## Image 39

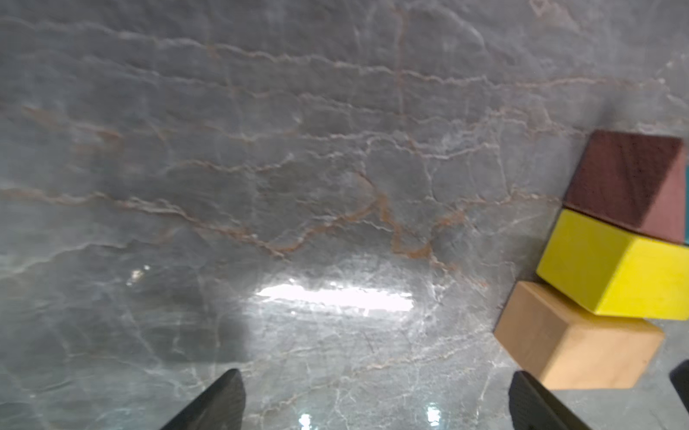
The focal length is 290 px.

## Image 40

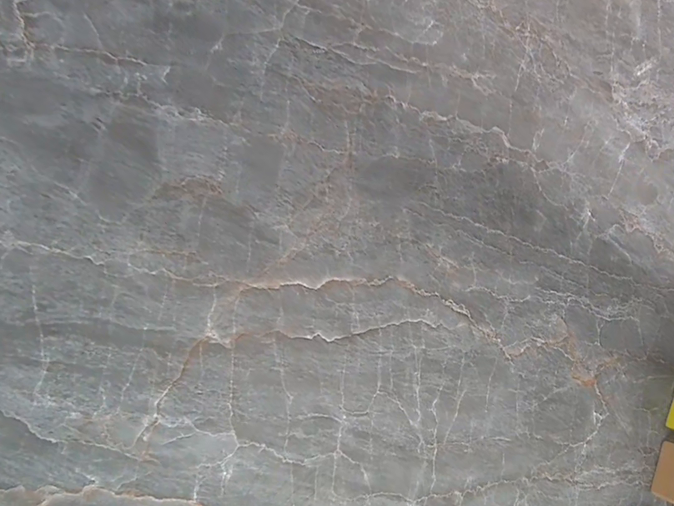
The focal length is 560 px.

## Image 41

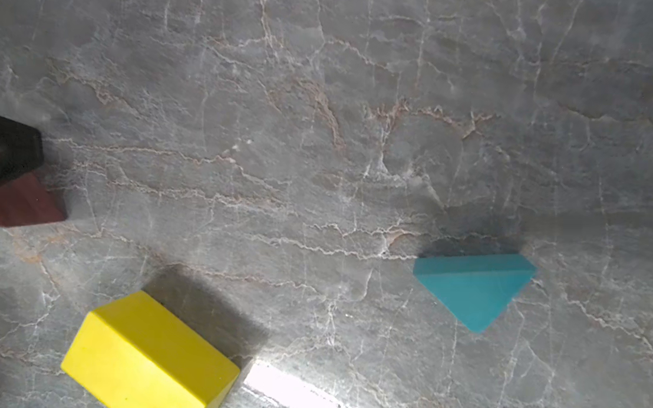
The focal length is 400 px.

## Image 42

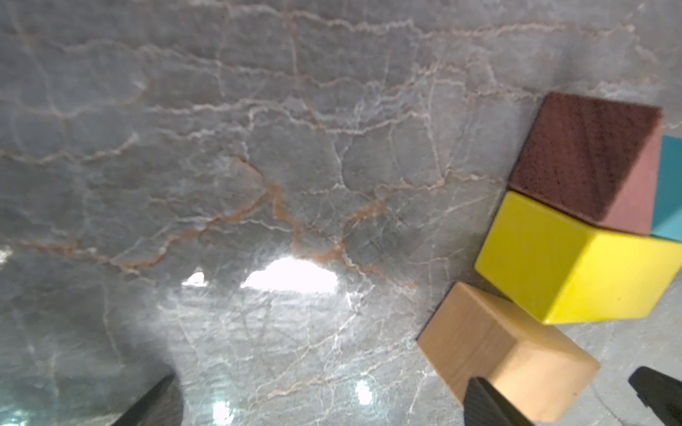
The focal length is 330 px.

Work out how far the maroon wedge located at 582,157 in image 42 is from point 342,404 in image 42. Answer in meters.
approx. 0.104 m

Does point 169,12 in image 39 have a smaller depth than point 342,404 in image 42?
yes

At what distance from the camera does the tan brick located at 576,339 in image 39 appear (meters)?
approx. 0.096 m

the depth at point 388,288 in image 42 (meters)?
approx. 0.103 m

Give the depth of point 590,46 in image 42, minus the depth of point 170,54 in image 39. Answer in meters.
0.020 m

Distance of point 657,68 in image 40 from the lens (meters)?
approx. 0.292 m

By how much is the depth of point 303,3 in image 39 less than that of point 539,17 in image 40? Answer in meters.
0.204 m

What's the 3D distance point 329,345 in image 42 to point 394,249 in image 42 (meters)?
approx. 0.035 m

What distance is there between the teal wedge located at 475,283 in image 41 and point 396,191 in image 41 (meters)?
approx. 0.050 m

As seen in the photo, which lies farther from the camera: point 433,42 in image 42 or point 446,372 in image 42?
point 446,372 in image 42

